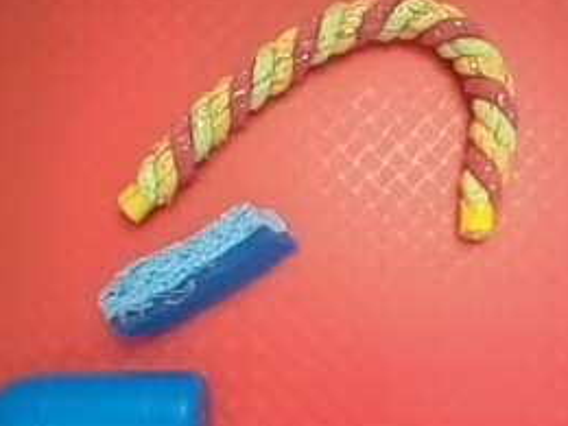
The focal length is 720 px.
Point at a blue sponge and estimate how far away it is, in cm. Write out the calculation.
Location: (197, 267)
Endpoints: (108, 320), (282, 223)
Span in the image = sqrt((282 - 108)^2 + (320 - 223)^2) = 199 px
Real span: about 7.1 cm
Depth = focal length * real span / span in the image = 720 * 7.1 / 199 = 25.7 cm
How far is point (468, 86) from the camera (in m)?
0.280
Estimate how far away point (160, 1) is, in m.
0.294
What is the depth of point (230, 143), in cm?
28.8
